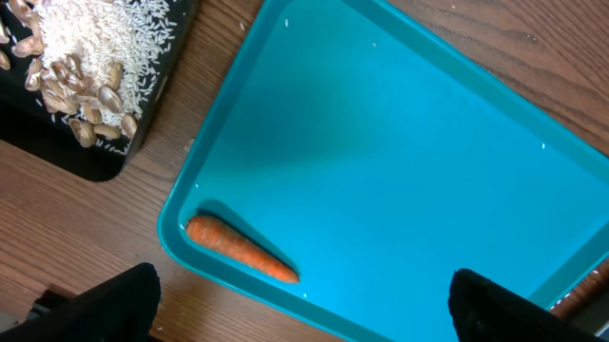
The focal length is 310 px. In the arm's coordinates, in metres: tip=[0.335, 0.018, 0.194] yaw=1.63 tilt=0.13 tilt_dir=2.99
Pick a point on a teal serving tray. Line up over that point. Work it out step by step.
Teal serving tray: at (375, 160)
Where the gripper would land: (298, 138)
Gap right in the image ≈ 0.072 m
Gap up in the image ≈ -0.020 m
Image right, in the arm's axes = (cos(yaw), sin(yaw)) = (cos(1.63), sin(1.63)) = (-0.059, 0.998)
Image up, in the arm's axes = (-sin(yaw), cos(yaw)) = (-0.998, -0.059)
Move = gap right · image right + gap up · image up = 0.072 · (-0.059, 0.998) + (-0.020) · (-0.998, -0.059) = (0.016, 0.073) m
New position = tip + move = (0.335, 0.018) + (0.016, 0.073) = (0.351, 0.091) m
Distance to move = √(0.016² + 0.073²) = 0.075 m
Already lined up (within 0.02 m)? 0.075 ≥ 0.02, so no
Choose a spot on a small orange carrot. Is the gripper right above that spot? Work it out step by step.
Small orange carrot: at (210, 233)
Where the gripper would land: (298, 138)
Gap right in the image ≈ -0.081 m
Gap up in the image ≈ -0.084 m
Image right, in the arm's axes = (cos(yaw), sin(yaw)) = (cos(1.63), sin(1.63)) = (-0.059, 0.998)
Image up, in the arm's axes = (-sin(yaw), cos(yaw)) = (-0.998, -0.059)
Move = gap right · image right + gap up · image up = -0.081 · (-0.059, 0.998) + (-0.084) · (-0.998, -0.059) = (0.089, -0.076) m
New position = tip + move = (0.335, 0.018) + (0.089, -0.076) = (0.424, -0.058) m
Distance to move = √(0.089² + (-0.076)²) = 0.117 m
Lined up (within 0.02 m)? 0.117 ≥ 0.02, so no
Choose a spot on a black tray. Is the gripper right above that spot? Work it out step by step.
Black tray: at (34, 131)
Where the gripper would land: (298, 138)
Gap right in the image ≈ -0.230 m
Gap up in the image ≈ 0.008 m
Image right, in the arm's axes = (cos(yaw), sin(yaw)) = (cos(1.63), sin(1.63)) = (-0.059, 0.998)
Image up, in the arm's axes = (-sin(yaw), cos(yaw)) = (-0.998, -0.059)
Move = gap right · image right + gap up · image up = -0.230 · (-0.059, 0.998) + 0.008 · (-0.998, -0.059) = (0.006, -0.230) m
New position = tip + move = (0.335, 0.018) + (0.006, -0.230) = (0.341, -0.212) m
Distance to move = √(0.006² + (-0.230)²) = 0.230 m
Lined up (within 0.02 m)? 0.230 ≥ 0.02, so no
